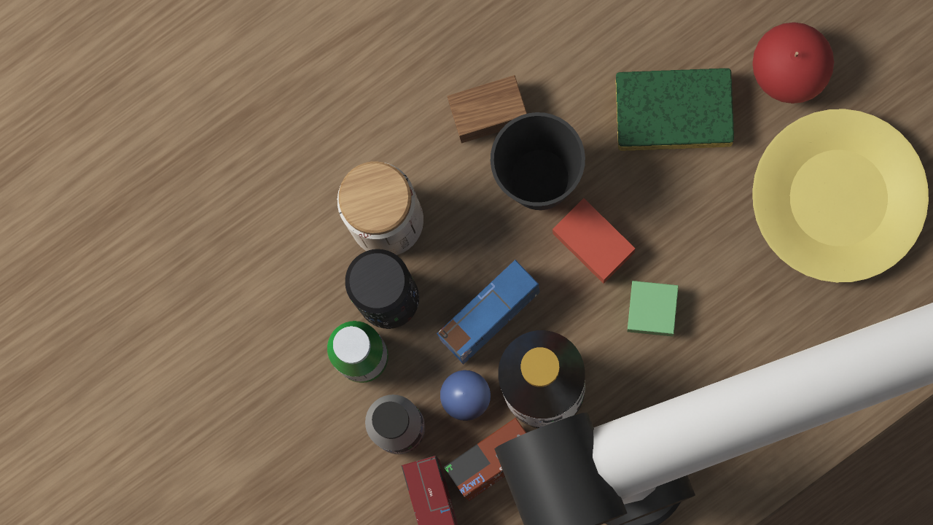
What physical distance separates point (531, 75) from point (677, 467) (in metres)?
0.576

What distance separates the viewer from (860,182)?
93.98 inches

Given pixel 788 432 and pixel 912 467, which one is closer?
pixel 788 432

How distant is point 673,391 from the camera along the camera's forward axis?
237.6cm

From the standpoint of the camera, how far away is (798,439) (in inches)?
93.18

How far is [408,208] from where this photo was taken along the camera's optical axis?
2.264 metres

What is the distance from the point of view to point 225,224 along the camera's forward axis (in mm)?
2411

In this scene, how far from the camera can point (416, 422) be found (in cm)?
230.6

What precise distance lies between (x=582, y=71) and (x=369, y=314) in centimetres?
30.4

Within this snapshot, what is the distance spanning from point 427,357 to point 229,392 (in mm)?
173

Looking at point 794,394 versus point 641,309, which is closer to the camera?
point 794,394

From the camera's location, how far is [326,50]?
242.6cm

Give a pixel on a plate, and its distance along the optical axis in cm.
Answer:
(840, 195), 238.6 cm

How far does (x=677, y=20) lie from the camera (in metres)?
2.415

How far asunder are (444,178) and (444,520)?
305mm

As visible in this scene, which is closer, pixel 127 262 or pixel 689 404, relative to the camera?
pixel 689 404

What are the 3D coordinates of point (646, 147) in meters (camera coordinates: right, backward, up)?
(0.155, -2.388, 0.098)

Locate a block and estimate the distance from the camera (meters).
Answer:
(652, 308), 2.361 meters

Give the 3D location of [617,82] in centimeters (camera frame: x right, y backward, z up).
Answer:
(12.9, -238.2, 15.4)
